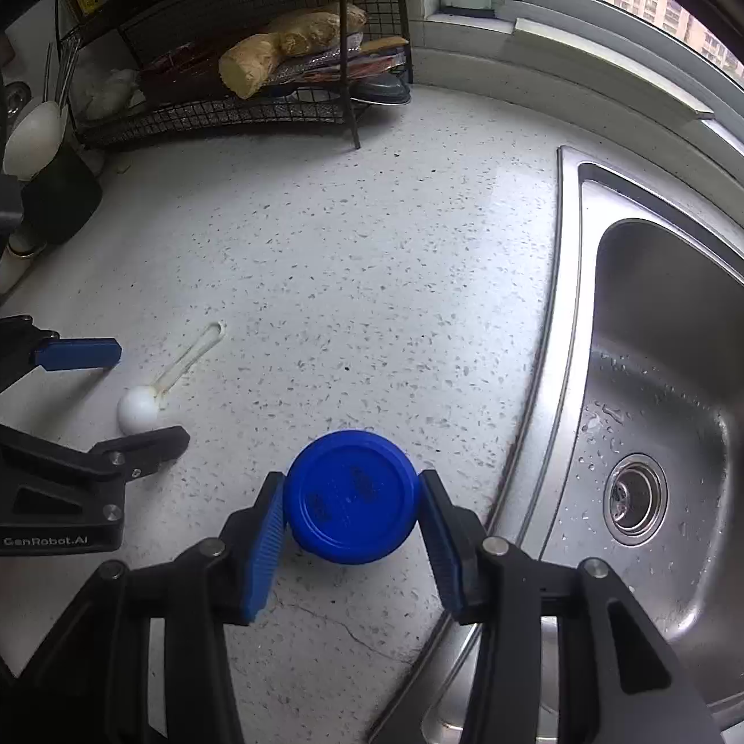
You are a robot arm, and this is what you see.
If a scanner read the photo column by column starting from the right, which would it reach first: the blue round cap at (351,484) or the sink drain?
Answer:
the sink drain
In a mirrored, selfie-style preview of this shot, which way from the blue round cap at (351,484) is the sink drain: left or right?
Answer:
left
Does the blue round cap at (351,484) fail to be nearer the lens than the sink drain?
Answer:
no
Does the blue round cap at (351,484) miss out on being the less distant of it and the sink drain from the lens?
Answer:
no
